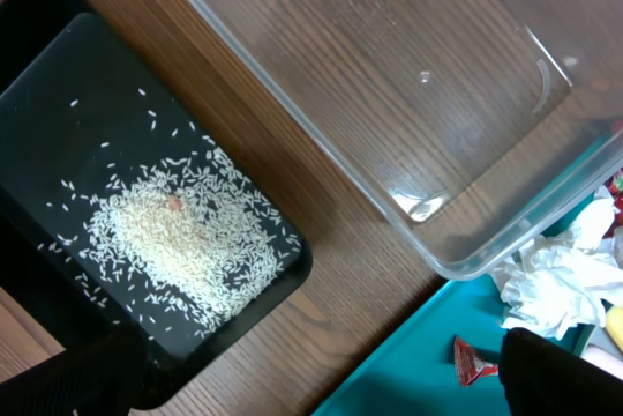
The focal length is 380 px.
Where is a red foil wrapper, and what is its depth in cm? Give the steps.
Pixel: (475, 369)
Opposite edges: (458, 381), (477, 354)
Span in the image = √((477 − 458)² + (381 − 354)²) = 33 px
True span ≈ 2.5 cm
Depth = focal length × true span ÷ span in the image = 380 × 2.5 ÷ 33 = 28.8 cm
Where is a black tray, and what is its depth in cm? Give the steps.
Pixel: (29, 146)
Opposite edges: (2, 286), (185, 111)
Span in the image = √((185 − 2)² + (286 − 111)²) = 253 px
True span ≈ 18.0 cm
Depth = focal length × true span ÷ span in the image = 380 × 18.0 ÷ 253 = 27.0 cm
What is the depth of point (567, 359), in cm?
7.4
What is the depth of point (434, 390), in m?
0.309
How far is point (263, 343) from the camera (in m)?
0.312
